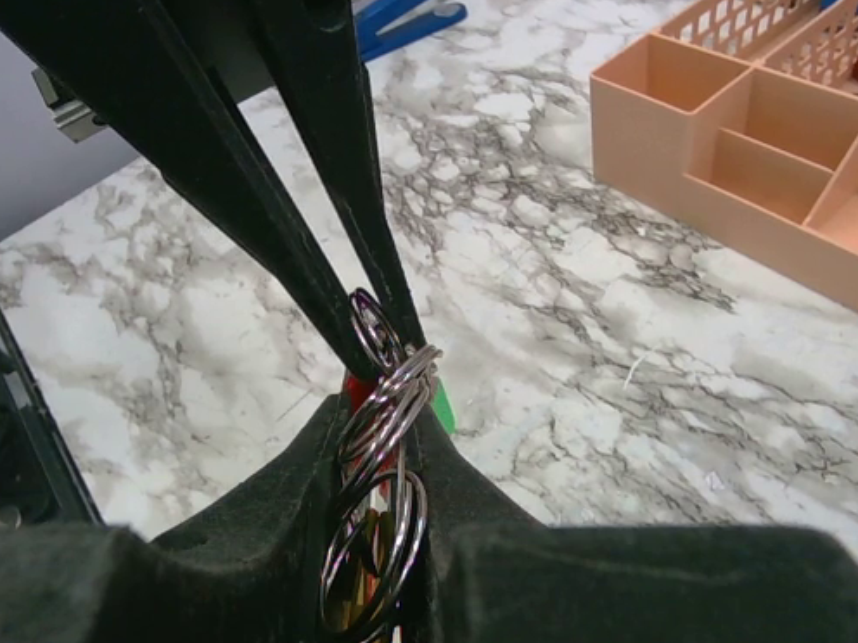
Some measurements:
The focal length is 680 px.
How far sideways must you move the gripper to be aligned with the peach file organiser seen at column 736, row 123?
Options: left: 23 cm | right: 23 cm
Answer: right: 23 cm
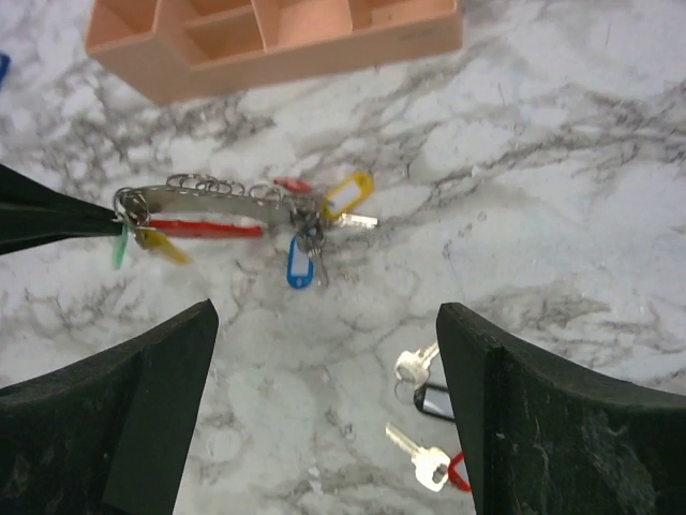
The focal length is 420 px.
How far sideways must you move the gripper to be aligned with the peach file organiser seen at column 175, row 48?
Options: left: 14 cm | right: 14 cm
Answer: left: 14 cm
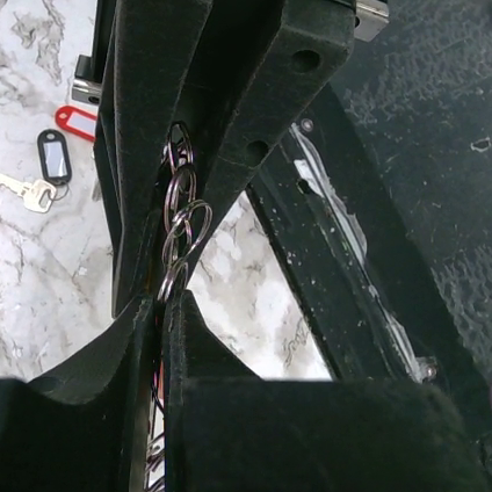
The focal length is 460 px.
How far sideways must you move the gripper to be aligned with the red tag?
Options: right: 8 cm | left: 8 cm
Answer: left: 8 cm
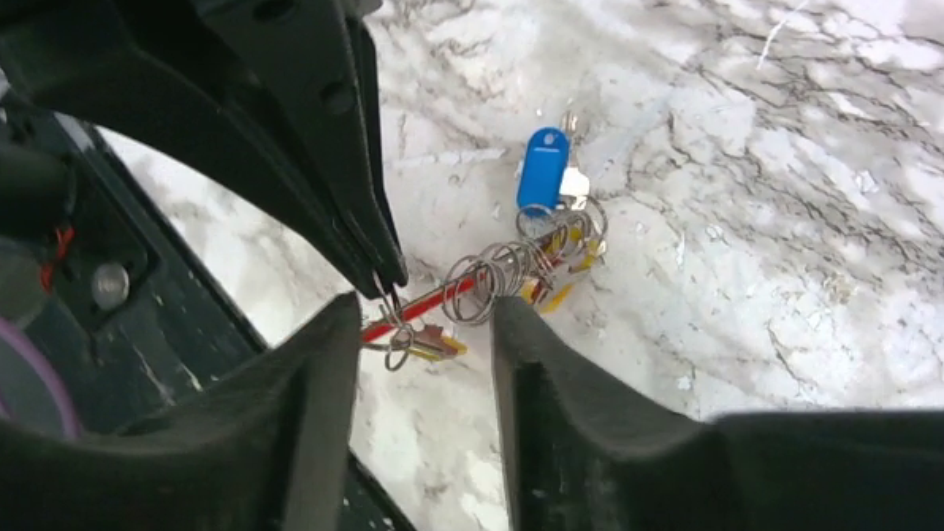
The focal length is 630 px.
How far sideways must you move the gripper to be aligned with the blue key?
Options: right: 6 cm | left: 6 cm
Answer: right: 6 cm
